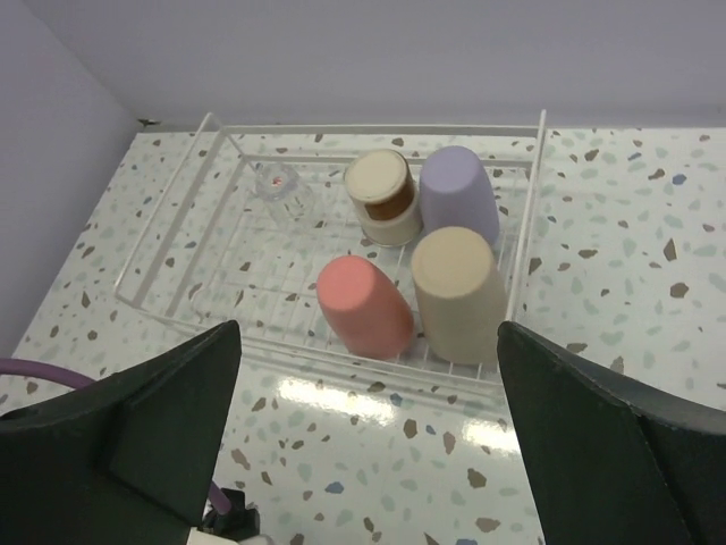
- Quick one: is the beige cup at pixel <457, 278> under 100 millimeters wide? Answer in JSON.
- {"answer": true}
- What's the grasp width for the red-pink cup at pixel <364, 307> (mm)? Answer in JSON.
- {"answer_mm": 66}
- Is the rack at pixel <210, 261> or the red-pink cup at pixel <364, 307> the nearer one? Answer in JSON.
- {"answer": "red-pink cup"}
